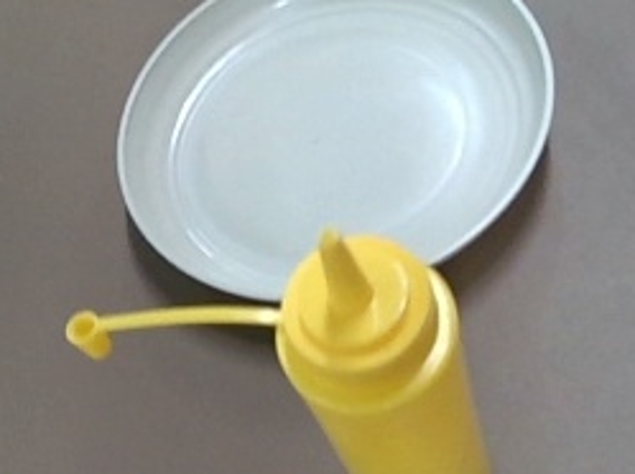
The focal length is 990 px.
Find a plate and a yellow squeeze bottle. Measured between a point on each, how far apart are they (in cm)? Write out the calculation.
Plate: at (355, 90), depth ≈ 46.4 cm
Yellow squeeze bottle: at (368, 322), depth ≈ 23.5 cm
Difference in the image plane ≈ 10.3 cm
Depth difference = 46.4 - 23.5 = 22.9 cm
Distance = sqrt(difference in the image plane^2 + depth difference^2) = sqrt(10.3^2 + 22.9^2) = 25.1 cm
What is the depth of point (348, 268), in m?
0.236
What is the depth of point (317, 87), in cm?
47.2
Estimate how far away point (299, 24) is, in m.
0.491
